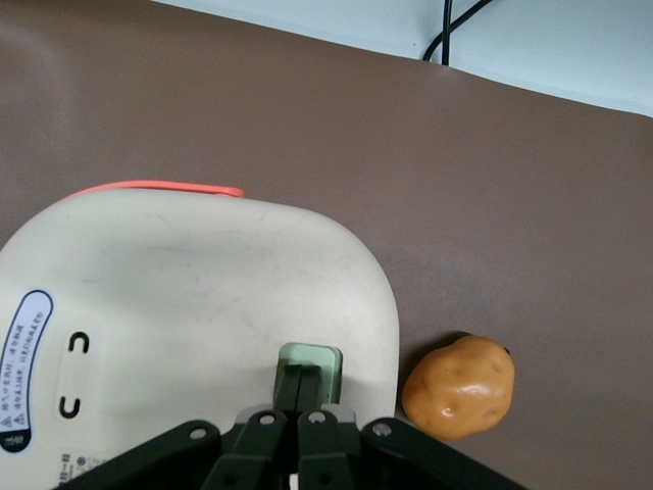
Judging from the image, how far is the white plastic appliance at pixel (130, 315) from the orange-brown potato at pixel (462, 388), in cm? ~23.1cm
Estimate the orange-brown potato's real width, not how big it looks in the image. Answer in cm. ~8.9cm
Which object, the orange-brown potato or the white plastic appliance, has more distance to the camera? the orange-brown potato
